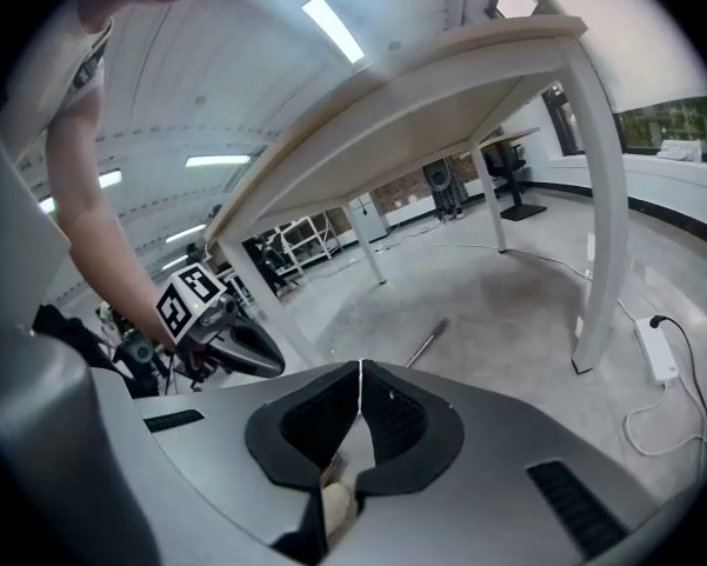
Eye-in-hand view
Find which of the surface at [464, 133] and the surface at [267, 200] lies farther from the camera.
The surface at [464, 133]

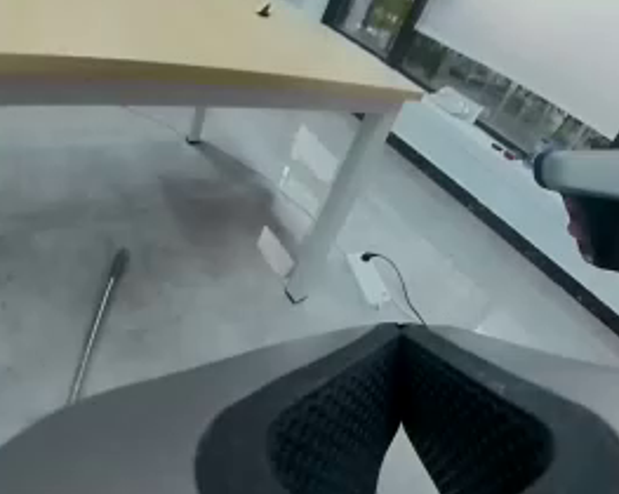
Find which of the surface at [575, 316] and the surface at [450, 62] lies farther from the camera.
The surface at [450, 62]

